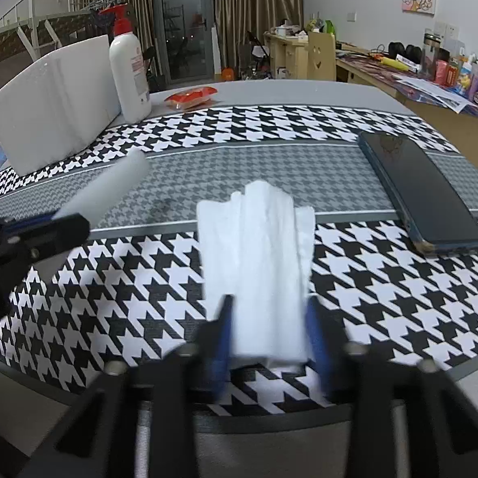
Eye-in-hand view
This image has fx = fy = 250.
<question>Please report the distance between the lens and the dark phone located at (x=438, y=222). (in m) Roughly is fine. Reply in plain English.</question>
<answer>The distance from the camera to the dark phone located at (x=438, y=222) is 0.16 m.</answer>
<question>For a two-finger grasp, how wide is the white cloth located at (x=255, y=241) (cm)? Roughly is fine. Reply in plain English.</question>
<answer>The white cloth located at (x=255, y=241) is roughly 6 cm across.</answer>
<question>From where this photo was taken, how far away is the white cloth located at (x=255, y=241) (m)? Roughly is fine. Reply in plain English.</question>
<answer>The white cloth located at (x=255, y=241) lies at roughly 0.13 m from the camera.</answer>
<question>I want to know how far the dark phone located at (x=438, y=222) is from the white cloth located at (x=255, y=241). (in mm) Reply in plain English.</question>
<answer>The 3D distance between the dark phone located at (x=438, y=222) and the white cloth located at (x=255, y=241) comes to 136 mm.</answer>
